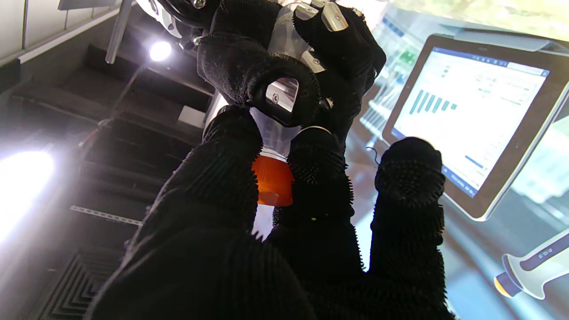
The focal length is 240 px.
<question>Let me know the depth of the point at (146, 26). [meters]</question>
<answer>4.298</answer>
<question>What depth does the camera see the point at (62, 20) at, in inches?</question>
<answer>129.6</answer>
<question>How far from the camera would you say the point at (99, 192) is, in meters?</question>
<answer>2.766</answer>
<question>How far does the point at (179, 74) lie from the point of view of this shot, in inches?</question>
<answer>179.3</answer>
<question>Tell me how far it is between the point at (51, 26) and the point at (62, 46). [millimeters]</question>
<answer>290</answer>
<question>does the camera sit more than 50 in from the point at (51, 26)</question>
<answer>Yes</answer>
